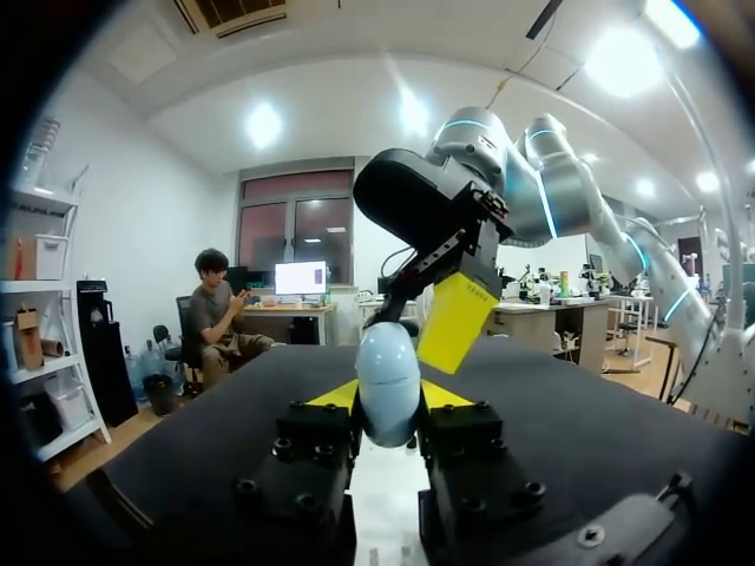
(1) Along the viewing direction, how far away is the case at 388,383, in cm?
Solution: 9.2 centimetres
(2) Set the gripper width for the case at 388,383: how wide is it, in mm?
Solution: 26 millimetres
